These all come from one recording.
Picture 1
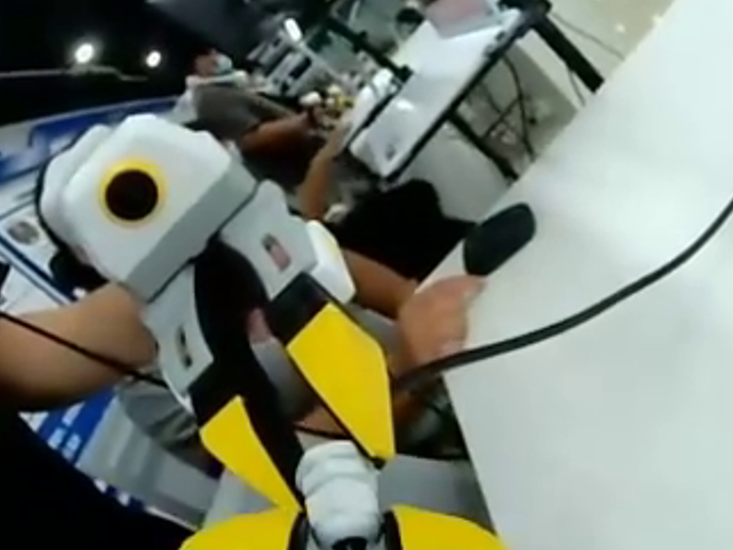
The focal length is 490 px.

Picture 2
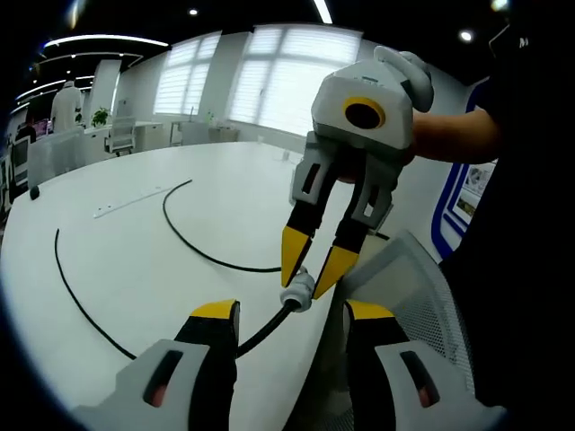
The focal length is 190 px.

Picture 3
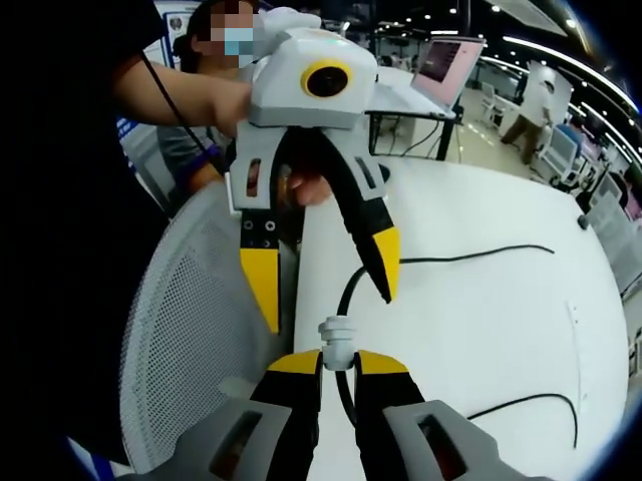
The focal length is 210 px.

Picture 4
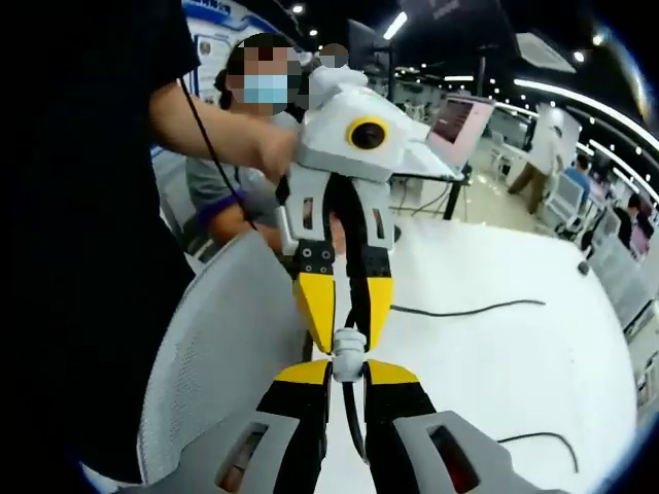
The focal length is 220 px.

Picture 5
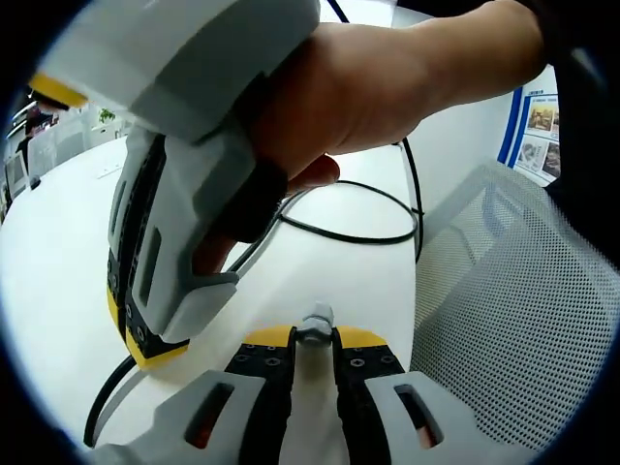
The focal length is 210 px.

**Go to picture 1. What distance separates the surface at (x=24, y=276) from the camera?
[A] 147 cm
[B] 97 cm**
[A]

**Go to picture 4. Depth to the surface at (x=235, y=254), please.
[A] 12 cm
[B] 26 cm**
[B]

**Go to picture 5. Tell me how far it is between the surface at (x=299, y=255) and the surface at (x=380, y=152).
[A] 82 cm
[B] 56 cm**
[A]

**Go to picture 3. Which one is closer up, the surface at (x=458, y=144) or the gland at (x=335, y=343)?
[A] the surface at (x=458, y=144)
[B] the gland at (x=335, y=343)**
[B]

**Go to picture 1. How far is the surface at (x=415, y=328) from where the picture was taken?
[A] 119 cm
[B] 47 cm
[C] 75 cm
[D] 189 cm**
[B]

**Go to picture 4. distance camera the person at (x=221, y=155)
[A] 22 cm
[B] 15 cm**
[A]

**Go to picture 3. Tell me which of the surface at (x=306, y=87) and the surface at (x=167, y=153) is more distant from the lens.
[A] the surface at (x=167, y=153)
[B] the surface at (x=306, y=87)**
[A]

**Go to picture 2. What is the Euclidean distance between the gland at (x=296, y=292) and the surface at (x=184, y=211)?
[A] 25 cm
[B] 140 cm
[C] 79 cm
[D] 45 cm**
[D]

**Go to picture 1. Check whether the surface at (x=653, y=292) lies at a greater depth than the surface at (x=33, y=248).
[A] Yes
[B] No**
[B]

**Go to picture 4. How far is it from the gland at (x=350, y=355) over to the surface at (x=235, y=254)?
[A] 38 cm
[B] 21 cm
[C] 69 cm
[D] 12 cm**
[B]

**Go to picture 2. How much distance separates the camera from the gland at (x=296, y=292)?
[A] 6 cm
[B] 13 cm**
[B]

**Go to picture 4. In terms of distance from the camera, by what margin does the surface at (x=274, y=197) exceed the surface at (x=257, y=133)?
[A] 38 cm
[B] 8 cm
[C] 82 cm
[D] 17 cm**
[A]

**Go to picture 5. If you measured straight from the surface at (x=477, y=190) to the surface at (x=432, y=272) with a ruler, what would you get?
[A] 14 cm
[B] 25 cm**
[A]

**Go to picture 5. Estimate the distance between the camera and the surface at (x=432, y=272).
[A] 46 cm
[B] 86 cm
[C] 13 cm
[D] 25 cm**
[D]

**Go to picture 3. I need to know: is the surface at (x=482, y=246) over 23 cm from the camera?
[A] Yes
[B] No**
[A]

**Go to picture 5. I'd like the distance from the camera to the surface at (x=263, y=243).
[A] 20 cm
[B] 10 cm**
[A]

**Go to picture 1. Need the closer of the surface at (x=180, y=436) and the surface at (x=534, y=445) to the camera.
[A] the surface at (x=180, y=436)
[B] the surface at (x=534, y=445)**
[B]

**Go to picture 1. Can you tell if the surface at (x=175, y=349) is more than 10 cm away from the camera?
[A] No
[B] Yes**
[B]

